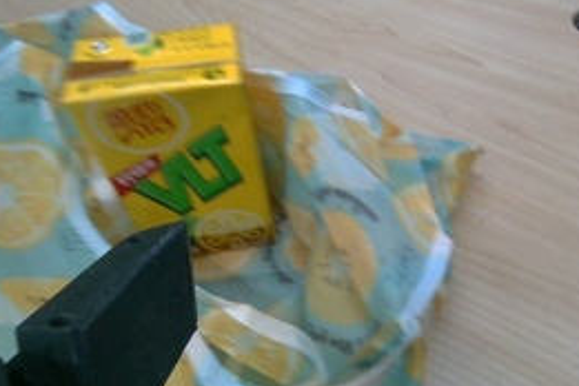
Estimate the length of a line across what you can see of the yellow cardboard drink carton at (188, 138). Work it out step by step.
Physical size ~ 6.5 cm
Endpoints: (94, 157), (251, 126)
Apparent size = sqrt((251 - 94)**2 + (157 - 126)**2) = 160 px
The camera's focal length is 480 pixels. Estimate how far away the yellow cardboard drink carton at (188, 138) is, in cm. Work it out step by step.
Distance from the camera = focal length * physical size / apparent size = 480 * 6.5 / 160 = 19.5 cm
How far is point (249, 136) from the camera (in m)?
0.20
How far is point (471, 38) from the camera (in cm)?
37.6
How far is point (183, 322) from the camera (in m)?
0.09
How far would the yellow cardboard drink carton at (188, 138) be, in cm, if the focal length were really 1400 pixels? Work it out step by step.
Distance from the camera = focal length * physical size / apparent size = 1400 * 6.5 / 160 = 56.9 cm
